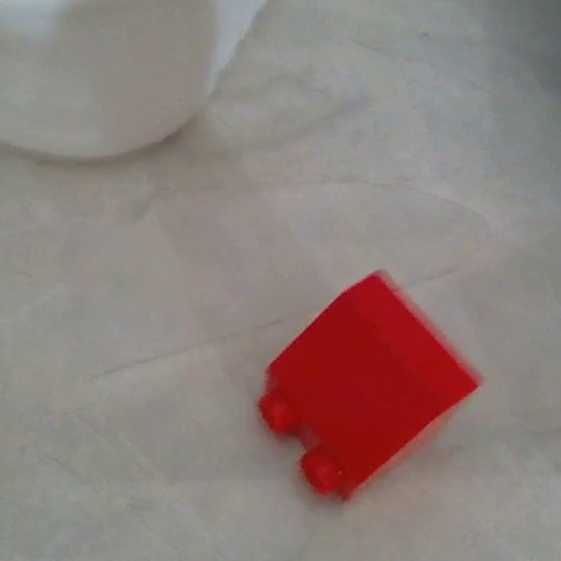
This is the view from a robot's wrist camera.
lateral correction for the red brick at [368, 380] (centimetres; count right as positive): 2.2
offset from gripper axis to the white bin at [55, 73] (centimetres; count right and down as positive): (-4.8, -5.2)
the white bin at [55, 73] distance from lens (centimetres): 15.1
